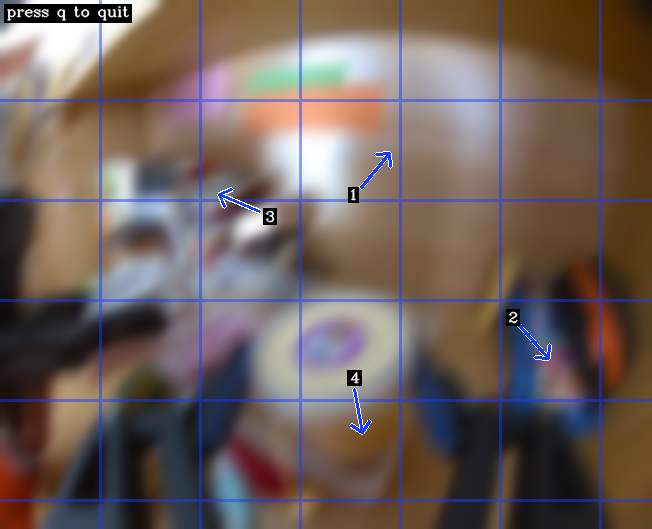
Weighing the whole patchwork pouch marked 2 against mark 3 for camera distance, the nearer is the whole patchwork pouch marked 2.
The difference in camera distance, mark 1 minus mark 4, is 212 mm.
